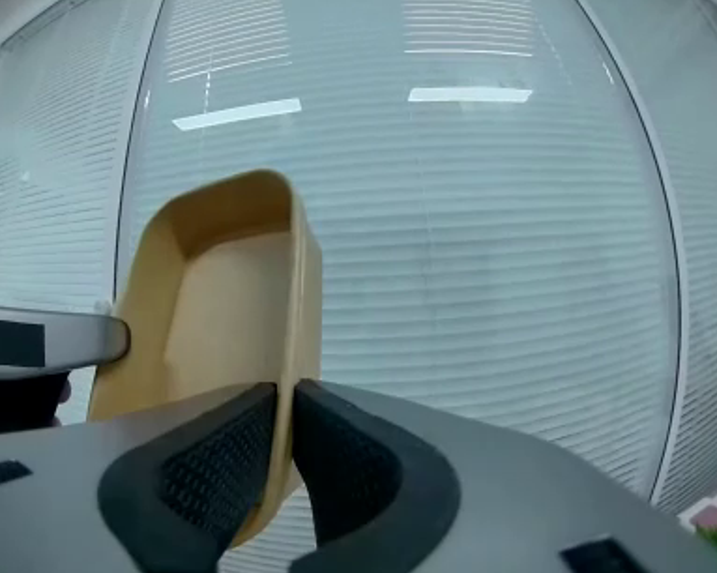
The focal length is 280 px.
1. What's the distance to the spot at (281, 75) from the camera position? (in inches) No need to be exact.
17
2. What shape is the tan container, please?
Rectangular with rounded corners
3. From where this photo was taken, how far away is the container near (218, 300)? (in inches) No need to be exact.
6
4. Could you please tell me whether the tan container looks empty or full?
It looks empty
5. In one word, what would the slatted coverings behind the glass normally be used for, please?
Shading
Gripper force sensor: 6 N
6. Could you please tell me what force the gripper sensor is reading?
6 N
